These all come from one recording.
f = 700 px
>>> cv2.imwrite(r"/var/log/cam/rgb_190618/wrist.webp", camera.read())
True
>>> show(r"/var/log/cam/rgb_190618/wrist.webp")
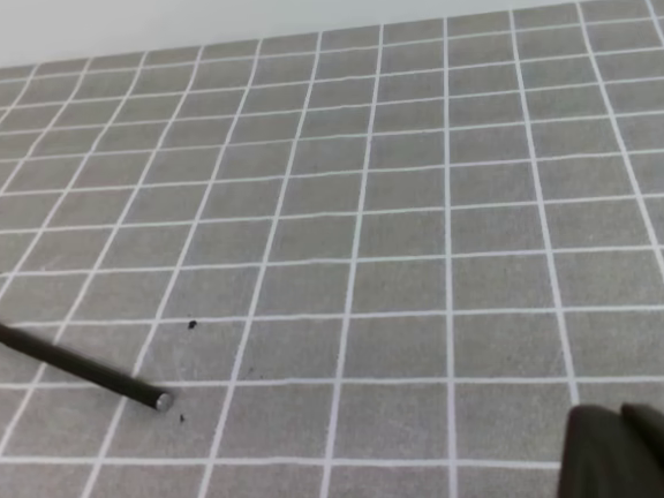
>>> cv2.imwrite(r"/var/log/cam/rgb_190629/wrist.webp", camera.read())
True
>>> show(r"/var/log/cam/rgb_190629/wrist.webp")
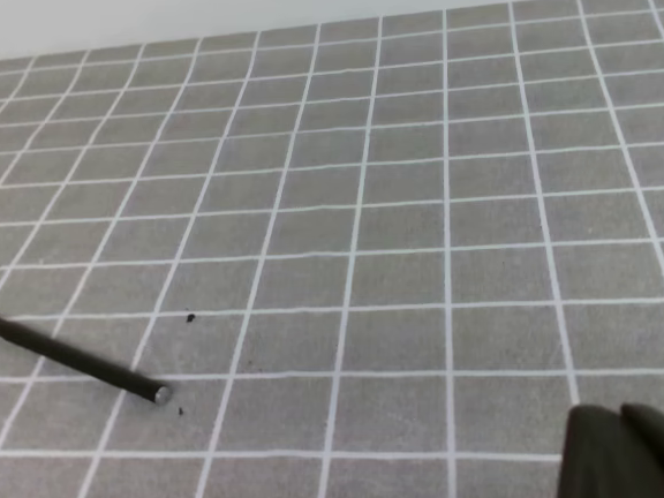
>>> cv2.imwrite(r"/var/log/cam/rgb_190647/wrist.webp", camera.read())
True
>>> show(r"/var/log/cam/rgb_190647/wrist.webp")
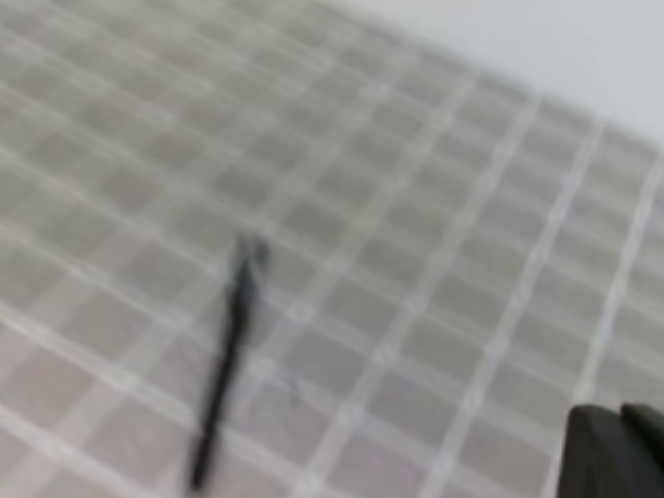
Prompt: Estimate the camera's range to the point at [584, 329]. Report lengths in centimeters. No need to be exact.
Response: 42

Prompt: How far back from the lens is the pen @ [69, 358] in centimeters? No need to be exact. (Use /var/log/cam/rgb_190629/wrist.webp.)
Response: 35

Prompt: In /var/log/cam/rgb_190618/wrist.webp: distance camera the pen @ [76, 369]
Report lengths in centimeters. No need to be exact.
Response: 35

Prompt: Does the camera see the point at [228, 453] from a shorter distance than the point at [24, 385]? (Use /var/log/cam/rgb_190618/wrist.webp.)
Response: yes

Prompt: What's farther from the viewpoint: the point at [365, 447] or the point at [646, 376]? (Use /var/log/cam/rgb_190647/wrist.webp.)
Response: point at [646, 376]

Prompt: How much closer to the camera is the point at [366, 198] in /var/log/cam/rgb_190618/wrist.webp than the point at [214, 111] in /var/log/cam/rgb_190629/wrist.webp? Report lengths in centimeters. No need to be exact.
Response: 9

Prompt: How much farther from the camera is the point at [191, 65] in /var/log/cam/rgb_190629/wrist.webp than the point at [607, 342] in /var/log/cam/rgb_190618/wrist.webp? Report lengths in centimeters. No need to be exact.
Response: 25

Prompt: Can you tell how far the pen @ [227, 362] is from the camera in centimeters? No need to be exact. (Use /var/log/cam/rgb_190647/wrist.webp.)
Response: 36

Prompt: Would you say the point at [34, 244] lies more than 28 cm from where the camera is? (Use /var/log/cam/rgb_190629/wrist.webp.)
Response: yes

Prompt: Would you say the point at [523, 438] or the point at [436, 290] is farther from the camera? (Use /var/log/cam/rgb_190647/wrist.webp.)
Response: point at [436, 290]

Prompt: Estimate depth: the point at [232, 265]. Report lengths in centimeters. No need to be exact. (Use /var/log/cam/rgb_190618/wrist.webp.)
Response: 40

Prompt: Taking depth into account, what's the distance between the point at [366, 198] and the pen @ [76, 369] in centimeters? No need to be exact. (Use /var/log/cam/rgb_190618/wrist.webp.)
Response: 19

